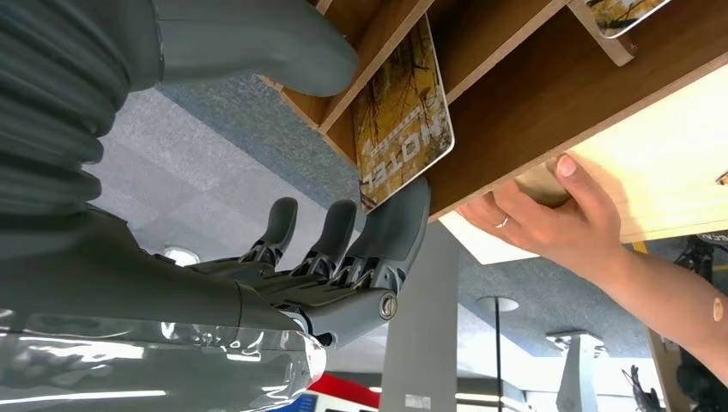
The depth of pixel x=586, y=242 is 30 cm.
